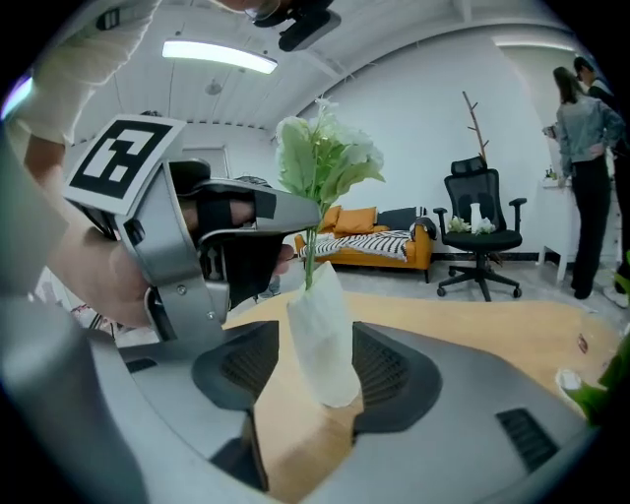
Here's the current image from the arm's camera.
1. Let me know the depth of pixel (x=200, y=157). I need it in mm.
Roughly 2070 millimeters
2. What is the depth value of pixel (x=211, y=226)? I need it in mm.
Roughly 102 millimeters
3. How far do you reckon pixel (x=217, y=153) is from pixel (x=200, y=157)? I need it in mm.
Roughly 337 millimeters
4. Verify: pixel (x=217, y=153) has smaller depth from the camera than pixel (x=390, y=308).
No
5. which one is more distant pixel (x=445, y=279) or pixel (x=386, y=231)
Pixel (x=386, y=231)
